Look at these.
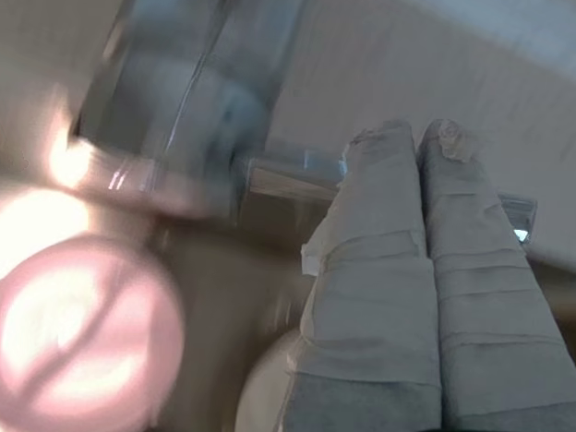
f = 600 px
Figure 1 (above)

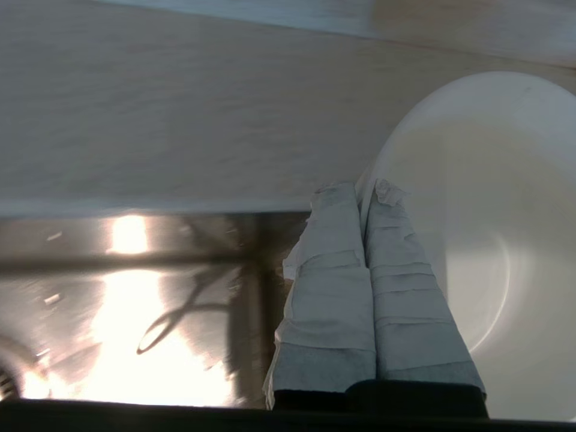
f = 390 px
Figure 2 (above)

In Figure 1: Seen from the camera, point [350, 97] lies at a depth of 235 mm.
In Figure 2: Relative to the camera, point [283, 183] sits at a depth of 186 mm.
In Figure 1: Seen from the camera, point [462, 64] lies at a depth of 252 mm.
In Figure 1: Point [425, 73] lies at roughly 247 mm from the camera.
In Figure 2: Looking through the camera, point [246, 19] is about 188 mm away.
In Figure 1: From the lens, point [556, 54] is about 264 mm away.
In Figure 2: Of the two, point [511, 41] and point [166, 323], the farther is point [166, 323].
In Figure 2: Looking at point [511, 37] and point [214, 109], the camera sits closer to point [214, 109].
